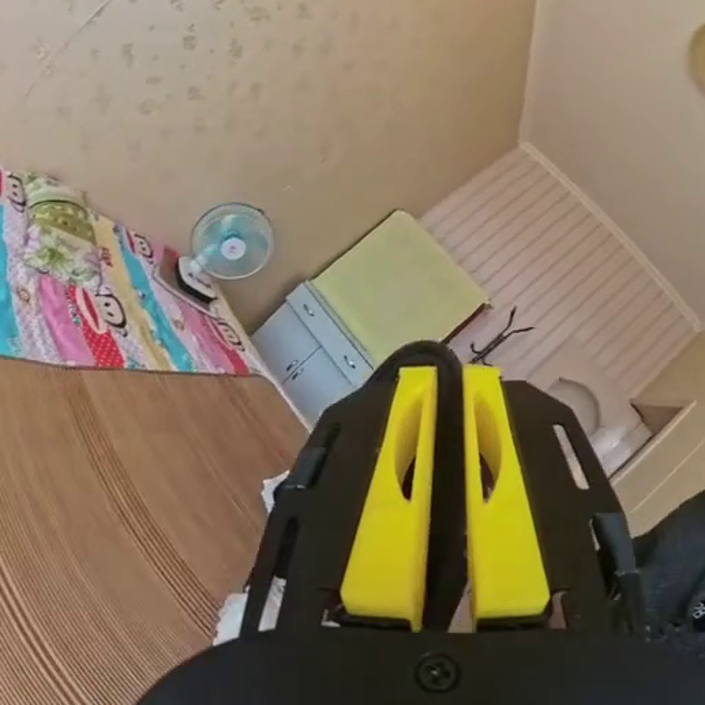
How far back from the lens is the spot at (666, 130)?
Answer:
It's 1.592 m away.
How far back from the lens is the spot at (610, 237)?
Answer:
It's 2.744 m away.
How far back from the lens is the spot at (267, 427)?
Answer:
It's 1.496 m away.
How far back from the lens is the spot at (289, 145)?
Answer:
It's 1.795 m away.
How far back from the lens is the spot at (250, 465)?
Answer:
It's 1.226 m away.
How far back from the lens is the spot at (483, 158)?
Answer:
It's 2.920 m away.
